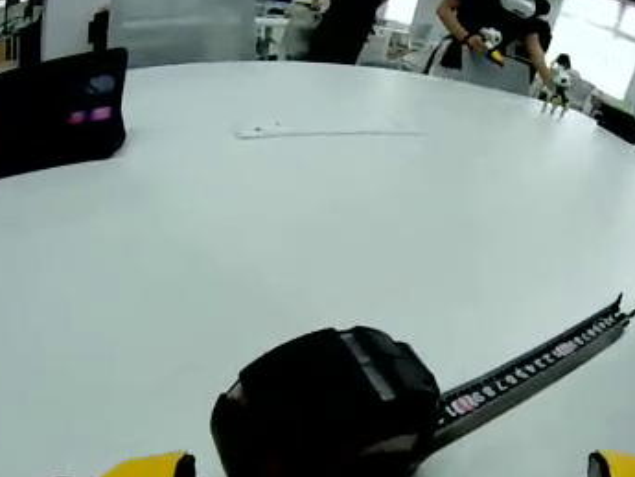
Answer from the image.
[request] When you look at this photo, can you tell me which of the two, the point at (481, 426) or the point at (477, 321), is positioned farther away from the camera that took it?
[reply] point at (477, 321)
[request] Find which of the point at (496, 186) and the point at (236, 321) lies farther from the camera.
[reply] point at (496, 186)
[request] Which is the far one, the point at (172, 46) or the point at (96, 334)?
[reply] point at (172, 46)
